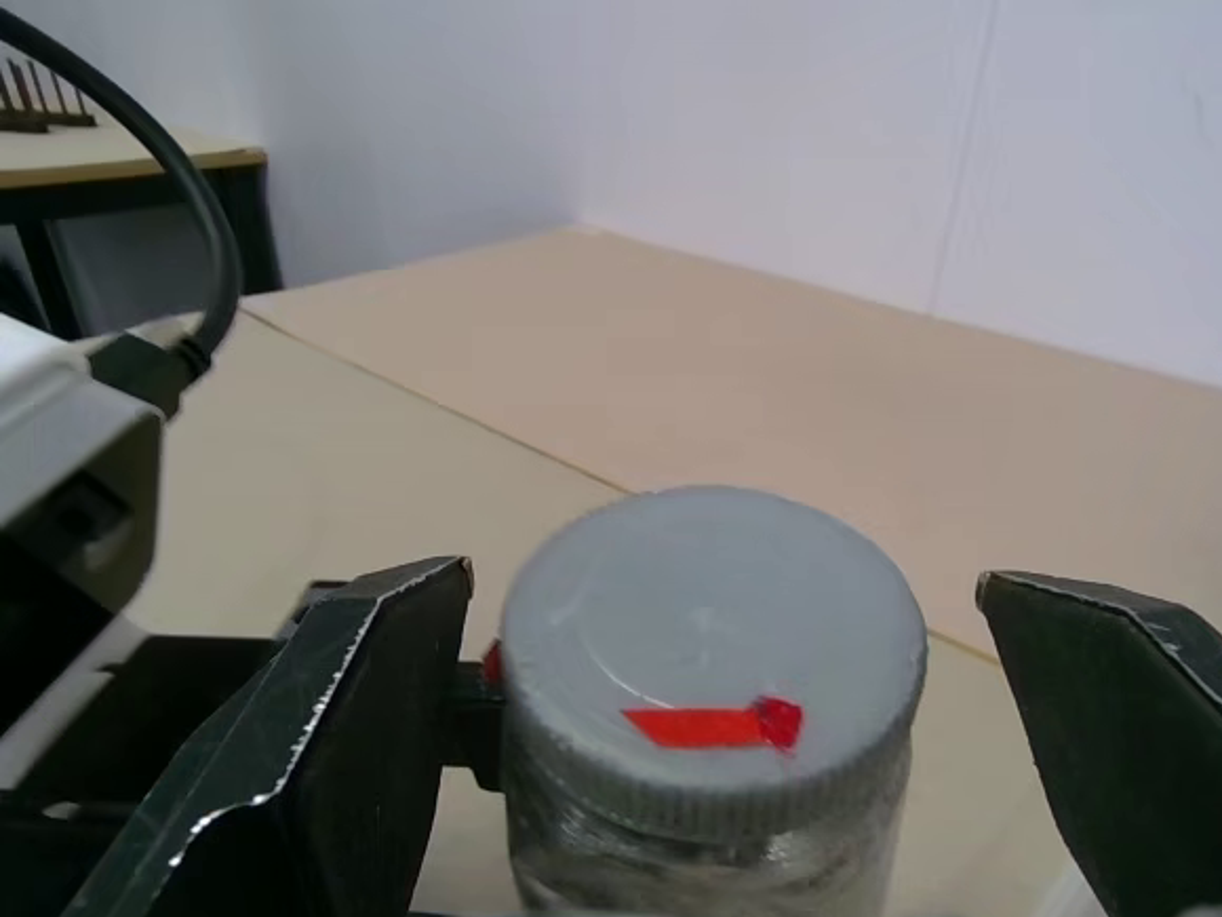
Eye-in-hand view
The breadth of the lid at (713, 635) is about 4.3 cm.
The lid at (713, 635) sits 8.1 cm from the camera.
